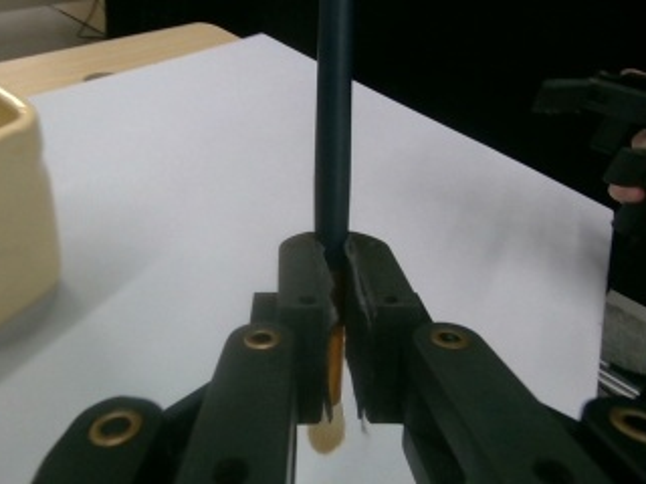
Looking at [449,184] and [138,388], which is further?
[449,184]

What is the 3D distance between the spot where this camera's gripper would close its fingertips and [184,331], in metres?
0.163

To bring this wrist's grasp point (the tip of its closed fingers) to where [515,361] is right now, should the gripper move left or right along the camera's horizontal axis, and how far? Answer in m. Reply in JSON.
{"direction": "right", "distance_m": 0.131}

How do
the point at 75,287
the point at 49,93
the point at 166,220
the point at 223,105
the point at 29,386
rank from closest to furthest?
the point at 29,386 → the point at 75,287 → the point at 166,220 → the point at 49,93 → the point at 223,105

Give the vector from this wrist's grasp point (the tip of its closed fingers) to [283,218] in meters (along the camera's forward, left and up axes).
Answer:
(0.231, 0.032, 0.026)

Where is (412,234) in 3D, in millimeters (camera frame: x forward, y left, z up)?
(378, -75, 6)

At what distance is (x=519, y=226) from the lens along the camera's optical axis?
0.434 meters

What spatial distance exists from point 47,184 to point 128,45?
405mm

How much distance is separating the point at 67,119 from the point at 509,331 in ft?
1.279

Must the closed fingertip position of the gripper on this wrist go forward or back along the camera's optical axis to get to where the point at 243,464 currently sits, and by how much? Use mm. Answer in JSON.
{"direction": "back", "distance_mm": 65}

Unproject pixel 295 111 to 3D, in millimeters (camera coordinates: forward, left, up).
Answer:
(473, 30, 141)

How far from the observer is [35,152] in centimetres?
17.8

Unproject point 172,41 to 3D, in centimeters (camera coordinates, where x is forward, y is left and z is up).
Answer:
(55.9, 19.8, 26.4)

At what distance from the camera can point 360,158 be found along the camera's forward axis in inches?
17.46

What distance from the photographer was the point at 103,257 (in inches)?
10.52

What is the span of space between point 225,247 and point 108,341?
0.103 meters

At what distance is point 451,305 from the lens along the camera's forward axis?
13.03 inches

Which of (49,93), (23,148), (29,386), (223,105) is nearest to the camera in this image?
(23,148)

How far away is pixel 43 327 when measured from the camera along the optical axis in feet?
0.731

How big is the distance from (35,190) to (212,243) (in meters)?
0.130

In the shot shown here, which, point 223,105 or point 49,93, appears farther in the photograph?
point 223,105

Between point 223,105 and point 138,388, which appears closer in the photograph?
point 138,388

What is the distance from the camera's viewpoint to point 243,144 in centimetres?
40.1

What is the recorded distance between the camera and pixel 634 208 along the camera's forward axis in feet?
1.146

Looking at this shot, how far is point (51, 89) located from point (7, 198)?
0.991 feet

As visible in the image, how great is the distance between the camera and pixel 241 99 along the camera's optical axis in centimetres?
45.9

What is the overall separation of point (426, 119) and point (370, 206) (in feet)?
0.716
